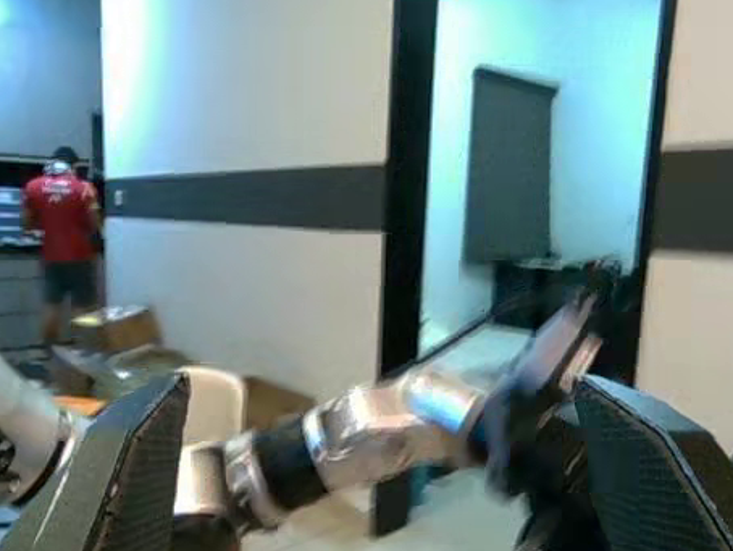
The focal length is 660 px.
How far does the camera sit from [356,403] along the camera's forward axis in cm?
39.3

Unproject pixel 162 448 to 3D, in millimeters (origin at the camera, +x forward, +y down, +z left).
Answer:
(89, 24, 29)

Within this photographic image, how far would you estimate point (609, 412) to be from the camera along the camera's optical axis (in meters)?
0.10

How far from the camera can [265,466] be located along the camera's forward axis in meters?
0.40

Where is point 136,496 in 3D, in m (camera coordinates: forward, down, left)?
(0.078, 0.027, 0.028)

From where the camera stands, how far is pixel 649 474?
8.8 centimetres

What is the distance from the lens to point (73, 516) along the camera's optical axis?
7.0 cm

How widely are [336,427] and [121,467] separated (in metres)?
0.32

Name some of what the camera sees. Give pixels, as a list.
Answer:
- red shirt (63, 222)

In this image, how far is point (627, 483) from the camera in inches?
3.71

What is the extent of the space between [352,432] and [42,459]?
173 mm

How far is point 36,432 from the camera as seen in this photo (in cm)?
34.1

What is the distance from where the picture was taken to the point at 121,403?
91 millimetres

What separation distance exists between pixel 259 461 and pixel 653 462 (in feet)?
1.11
